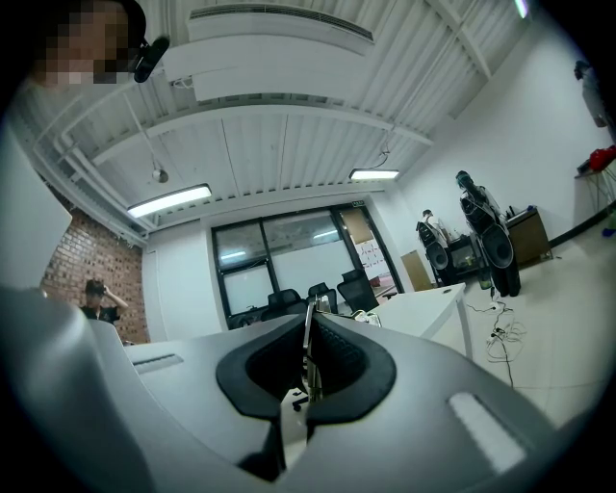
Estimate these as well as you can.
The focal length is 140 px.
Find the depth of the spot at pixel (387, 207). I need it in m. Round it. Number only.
3.26
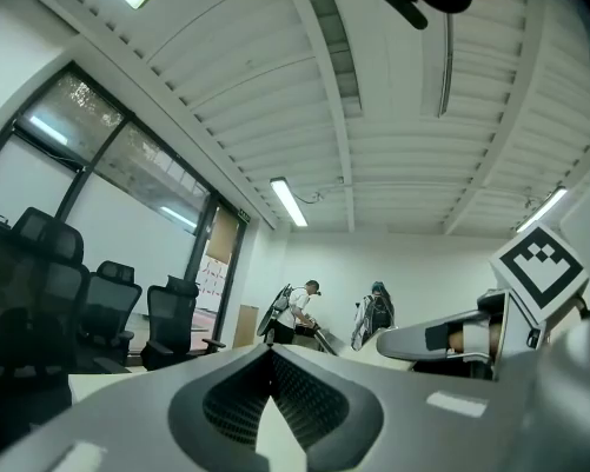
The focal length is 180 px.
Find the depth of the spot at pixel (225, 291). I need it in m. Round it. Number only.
2.76
